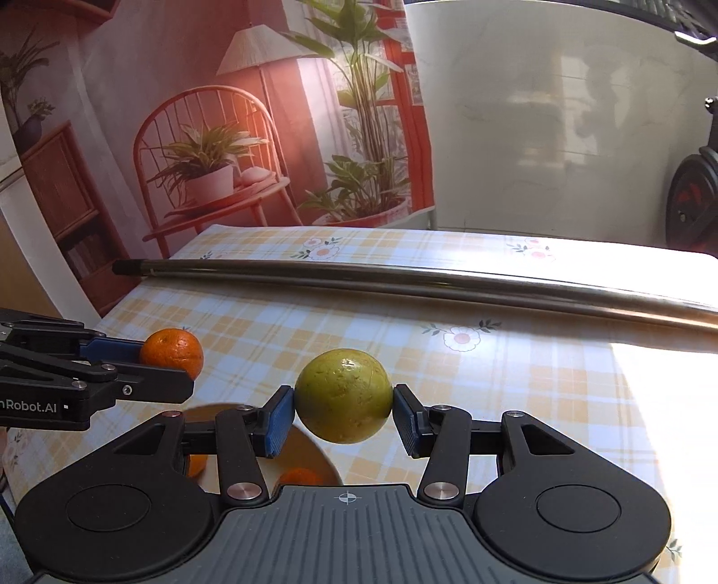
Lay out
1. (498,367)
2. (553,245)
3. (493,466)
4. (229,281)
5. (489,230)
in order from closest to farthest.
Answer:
1. (493,466)
2. (498,367)
3. (553,245)
4. (229,281)
5. (489,230)

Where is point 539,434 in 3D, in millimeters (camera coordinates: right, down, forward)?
(51, 31, 73)

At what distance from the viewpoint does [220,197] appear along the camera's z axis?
0.88m

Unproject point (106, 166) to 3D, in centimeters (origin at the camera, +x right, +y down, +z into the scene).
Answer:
(-65.7, -40.9, 69.1)

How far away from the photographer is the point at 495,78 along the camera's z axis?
0.90 metres

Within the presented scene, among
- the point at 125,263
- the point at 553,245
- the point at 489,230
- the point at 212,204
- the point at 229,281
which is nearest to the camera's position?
the point at 553,245

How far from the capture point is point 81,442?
0.26 meters

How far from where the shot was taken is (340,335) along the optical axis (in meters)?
0.31

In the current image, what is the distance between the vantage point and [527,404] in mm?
208

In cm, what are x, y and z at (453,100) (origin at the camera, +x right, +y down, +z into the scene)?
(40.4, -79.3, 101.6)

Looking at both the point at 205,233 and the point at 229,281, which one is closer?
the point at 229,281

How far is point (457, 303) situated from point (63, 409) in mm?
307

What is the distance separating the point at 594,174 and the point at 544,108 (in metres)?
0.33

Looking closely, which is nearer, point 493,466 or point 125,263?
point 493,466

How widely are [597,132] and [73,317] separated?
6.658 feet

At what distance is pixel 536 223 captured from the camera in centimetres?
119.7

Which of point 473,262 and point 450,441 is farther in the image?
point 473,262

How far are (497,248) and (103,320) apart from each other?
57.9 cm

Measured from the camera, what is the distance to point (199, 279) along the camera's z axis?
44.6 centimetres

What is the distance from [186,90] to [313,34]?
1.265 feet

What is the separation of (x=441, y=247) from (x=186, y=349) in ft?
1.04

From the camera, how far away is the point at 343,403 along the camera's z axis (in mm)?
134

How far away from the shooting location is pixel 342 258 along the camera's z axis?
0.41 m
